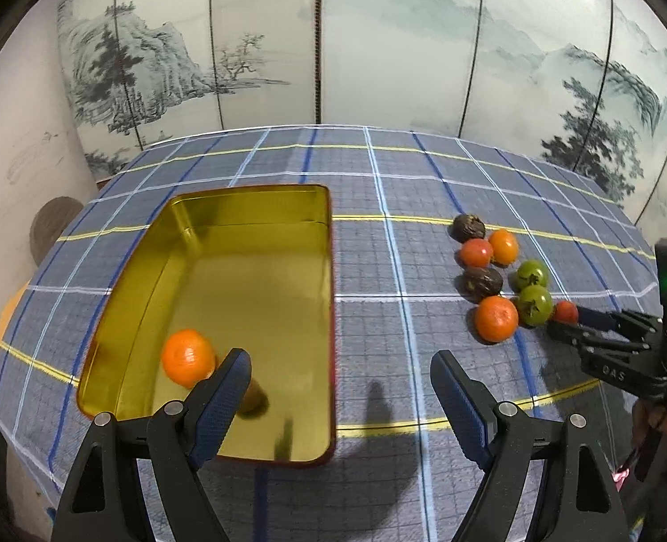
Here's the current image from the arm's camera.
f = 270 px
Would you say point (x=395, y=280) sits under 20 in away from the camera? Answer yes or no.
yes
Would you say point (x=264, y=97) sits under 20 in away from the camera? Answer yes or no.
no
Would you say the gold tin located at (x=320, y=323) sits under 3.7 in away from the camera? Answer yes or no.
no
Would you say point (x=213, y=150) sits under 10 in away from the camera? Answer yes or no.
no
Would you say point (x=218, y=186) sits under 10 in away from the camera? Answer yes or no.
no
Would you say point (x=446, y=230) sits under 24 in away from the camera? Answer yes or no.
yes
